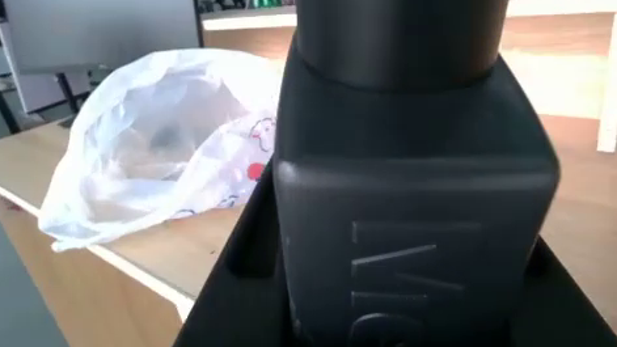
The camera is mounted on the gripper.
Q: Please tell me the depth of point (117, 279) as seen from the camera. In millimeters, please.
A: Around 1175 mm
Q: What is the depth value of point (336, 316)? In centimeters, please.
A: Around 6.8 cm
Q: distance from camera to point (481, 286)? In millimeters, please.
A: Around 61 mm
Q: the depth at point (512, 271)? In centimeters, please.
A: Around 6.0 cm
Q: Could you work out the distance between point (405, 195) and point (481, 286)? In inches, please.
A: Around 0.8 in
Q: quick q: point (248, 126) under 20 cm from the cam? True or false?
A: False
